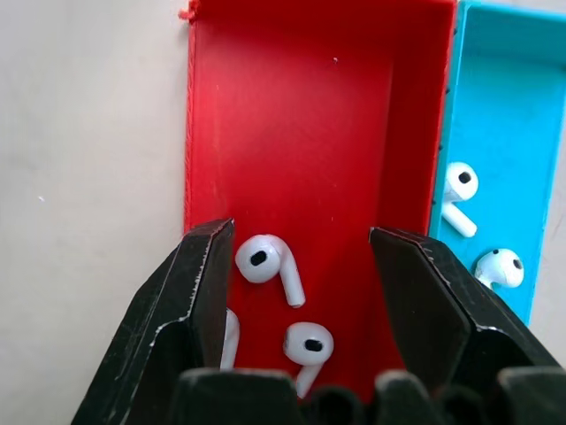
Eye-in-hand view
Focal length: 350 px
Of pixel 328,227 and pixel 547,354, nearest the camera position is pixel 547,354.
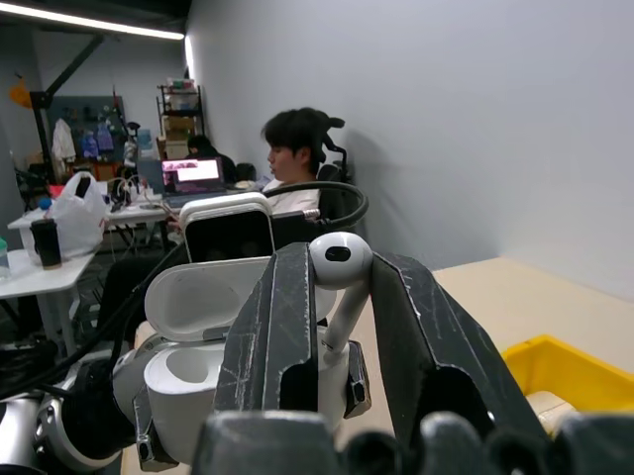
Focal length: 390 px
Of pixel 295,116 and pixel 91,411, nearest the camera position is pixel 91,411.
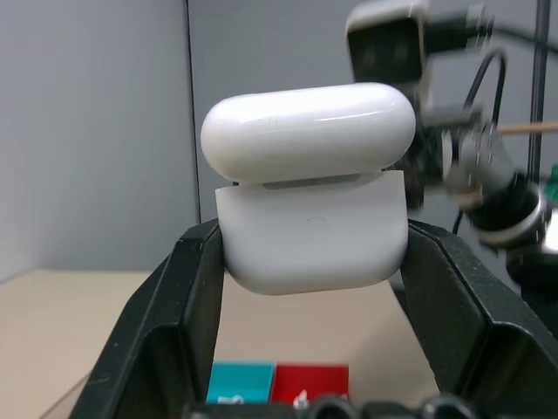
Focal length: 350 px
Of pixel 452,144 and pixel 318,216, nearest the camera position is pixel 318,216.
